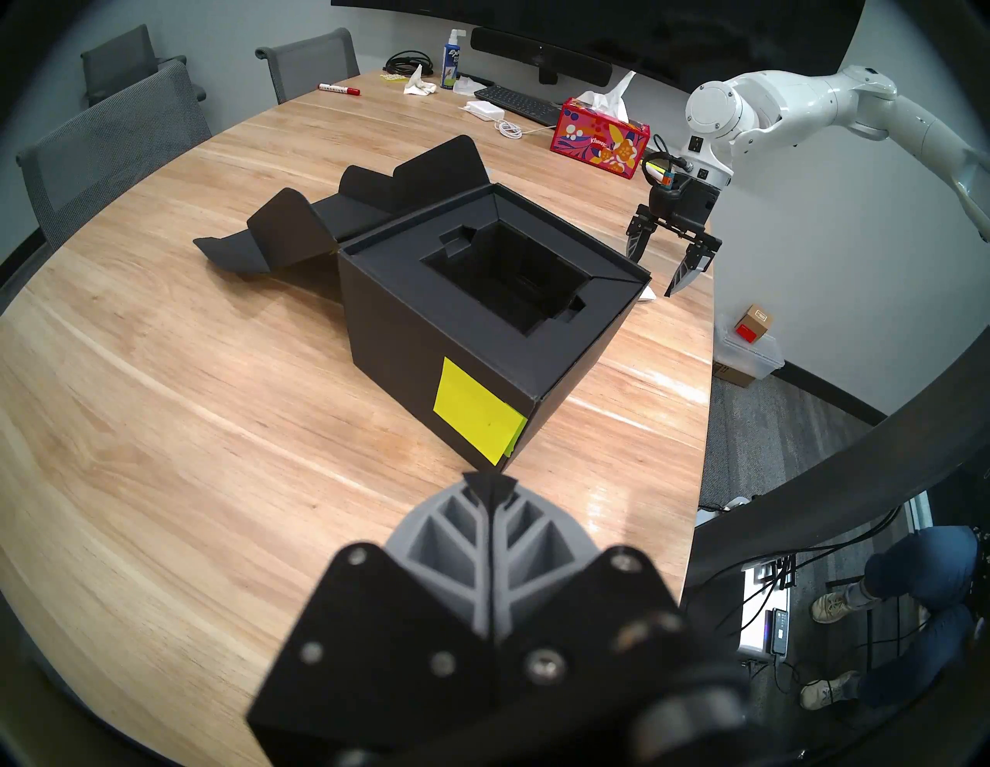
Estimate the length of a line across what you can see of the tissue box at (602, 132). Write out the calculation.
Real span ≈ 12.0 cm
Edge pixels: (591, 164), (608, 116)
Span in the image = sqrt((608 - 591)^2 + (164 - 116)^2) = 51 px
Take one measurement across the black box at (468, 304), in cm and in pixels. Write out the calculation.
Real span ≈ 26.6 cm
Edge pixels: (391, 395), (547, 211)
Span in the image = sqrt((547 - 391)^2 + (395 - 211)^2) = 241 px
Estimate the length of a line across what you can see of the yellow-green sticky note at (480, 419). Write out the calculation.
Real span ≈ 8.3 cm
Edge pixels: (438, 387), (514, 445)
Span in the image = sqrt((514 - 438)^2 + (445 - 387)^2) = 96 px
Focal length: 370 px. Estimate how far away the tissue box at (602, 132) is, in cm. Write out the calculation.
Depth = focal length * real span / span in the image = 370 * 12.0 / 51 = 87.1 cm
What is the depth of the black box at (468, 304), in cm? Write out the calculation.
Depth = focal length * real span / span in the image = 370 * 26.6 / 241 = 40.8 cm
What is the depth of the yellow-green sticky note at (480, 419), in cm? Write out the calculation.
Depth = focal length * real span / span in the image = 370 * 8.3 / 96 = 32.0 cm
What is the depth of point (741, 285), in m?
1.50
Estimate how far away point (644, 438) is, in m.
0.45
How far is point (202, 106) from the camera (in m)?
1.57
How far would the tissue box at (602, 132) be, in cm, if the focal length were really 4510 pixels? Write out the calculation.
Depth = focal length * real span / span in the image = 4510 * 12.0 / 51 = 1061.2 cm
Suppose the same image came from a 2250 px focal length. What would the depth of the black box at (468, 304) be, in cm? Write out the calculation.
Depth = focal length * real span / span in the image = 2250 * 26.6 / 241 = 248.3 cm
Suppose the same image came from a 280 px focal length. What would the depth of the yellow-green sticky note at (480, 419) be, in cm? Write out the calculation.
Depth = focal length * real span / span in the image = 280 * 8.3 / 96 = 24.2 cm
